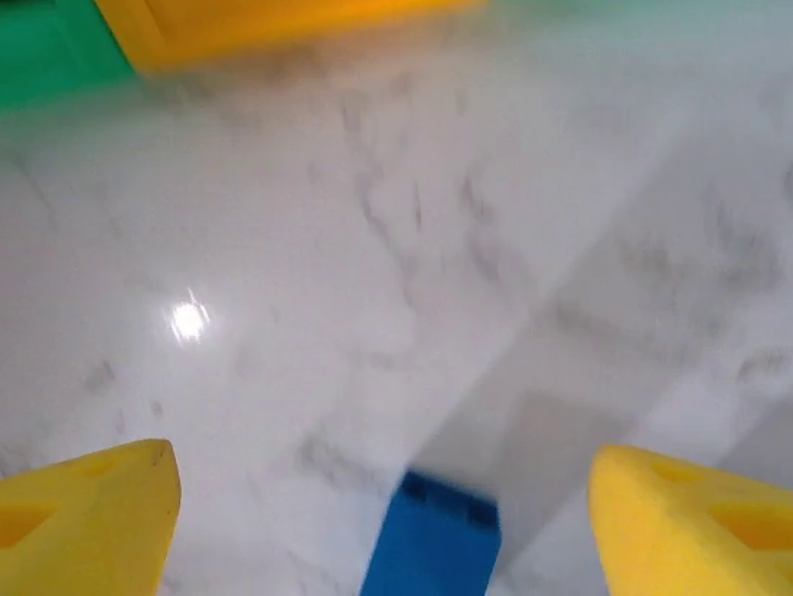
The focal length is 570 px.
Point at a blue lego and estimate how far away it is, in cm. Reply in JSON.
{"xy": [440, 538], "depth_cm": 15.2}
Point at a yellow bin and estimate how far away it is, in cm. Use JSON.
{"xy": [176, 5], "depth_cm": 17.6}
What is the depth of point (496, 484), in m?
0.182
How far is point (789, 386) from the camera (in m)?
0.171
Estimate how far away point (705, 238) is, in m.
0.180
